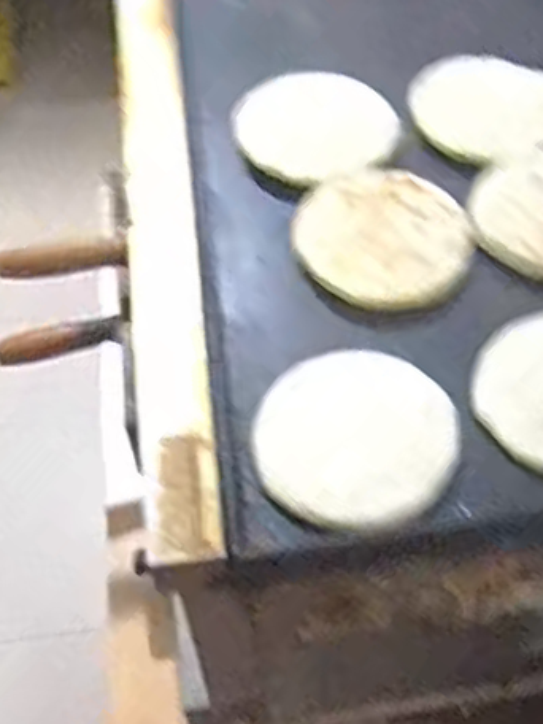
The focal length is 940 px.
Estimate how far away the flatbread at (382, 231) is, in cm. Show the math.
Endpoints: (290, 241), (474, 241)
True span ≈ 13.5 cm
Span in the image = 474 - 290 = 184 px
Distance from the camera = focal length * true span / span in the image = 940 * 13.5 / 184 = 69.0 cm
